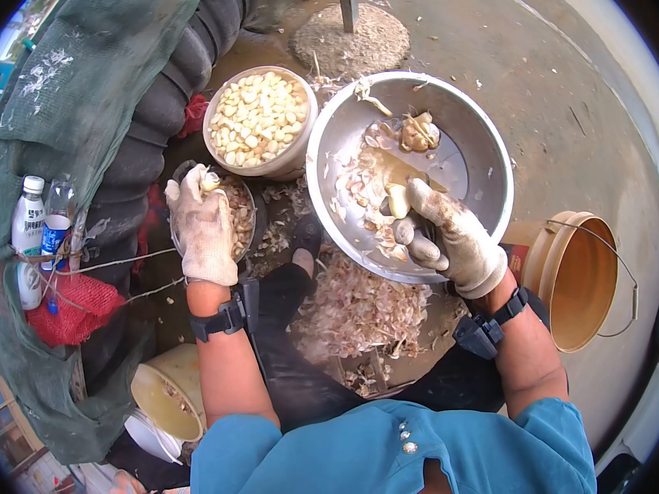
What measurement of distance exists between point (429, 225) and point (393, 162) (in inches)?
8.39

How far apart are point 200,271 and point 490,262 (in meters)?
0.287

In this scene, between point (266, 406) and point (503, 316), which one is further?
point (266, 406)

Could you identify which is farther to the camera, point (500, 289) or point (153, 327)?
point (153, 327)

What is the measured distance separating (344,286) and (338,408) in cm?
33.3

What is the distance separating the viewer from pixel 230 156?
1.645 ft

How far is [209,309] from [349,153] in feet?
1.064

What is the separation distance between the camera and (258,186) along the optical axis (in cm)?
73.1

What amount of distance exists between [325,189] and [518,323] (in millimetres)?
313

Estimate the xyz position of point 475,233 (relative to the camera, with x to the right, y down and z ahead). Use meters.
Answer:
(0.140, -0.013, 0.213)

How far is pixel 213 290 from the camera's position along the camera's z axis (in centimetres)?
23.2

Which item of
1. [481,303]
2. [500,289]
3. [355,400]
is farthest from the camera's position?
[355,400]

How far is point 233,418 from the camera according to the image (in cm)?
23.9

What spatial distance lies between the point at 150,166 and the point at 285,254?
0.456 metres

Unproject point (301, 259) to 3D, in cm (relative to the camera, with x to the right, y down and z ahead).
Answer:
(-7.4, 3.4, 67.6)

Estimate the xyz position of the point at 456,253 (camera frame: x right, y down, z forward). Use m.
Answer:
(0.123, 0.005, 0.223)

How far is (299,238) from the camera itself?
0.700 meters

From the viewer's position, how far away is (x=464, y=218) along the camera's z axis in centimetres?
21.3

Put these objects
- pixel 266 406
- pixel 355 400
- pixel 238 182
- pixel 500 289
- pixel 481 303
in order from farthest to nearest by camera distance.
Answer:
1. pixel 238 182
2. pixel 355 400
3. pixel 266 406
4. pixel 481 303
5. pixel 500 289

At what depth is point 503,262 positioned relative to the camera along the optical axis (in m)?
0.218

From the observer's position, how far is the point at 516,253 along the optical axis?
1.596ft

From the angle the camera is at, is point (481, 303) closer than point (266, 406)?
Yes

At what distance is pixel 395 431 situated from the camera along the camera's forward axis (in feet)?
0.765
